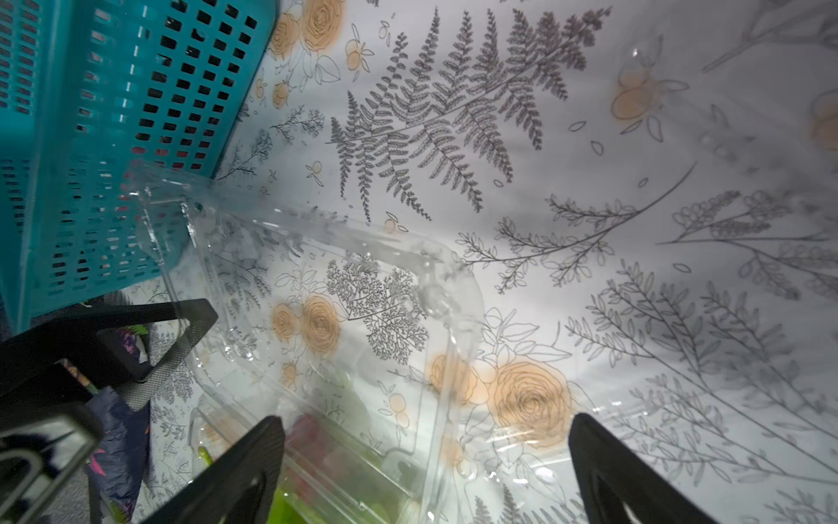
The gripper is lined up with the teal basket seen at (90, 136) once it moves 21 centimetres left and 7 centimetres up.
Only counting the approach direction, the teal basket seen at (90, 136) is forward of the fingertip plane by 13 centimetres.
